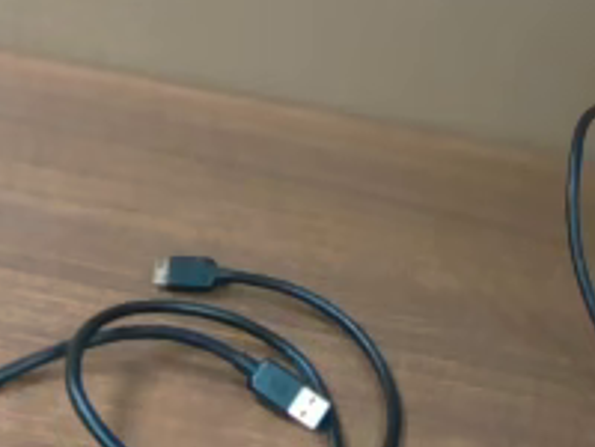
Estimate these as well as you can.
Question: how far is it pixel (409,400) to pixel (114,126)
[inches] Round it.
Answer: 10 in

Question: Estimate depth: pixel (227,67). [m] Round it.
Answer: 0.63 m

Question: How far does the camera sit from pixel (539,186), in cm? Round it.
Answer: 59 cm

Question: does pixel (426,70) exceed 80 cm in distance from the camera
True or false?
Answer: false

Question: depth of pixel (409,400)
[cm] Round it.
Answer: 40 cm

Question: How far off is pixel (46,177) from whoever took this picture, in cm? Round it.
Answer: 51 cm

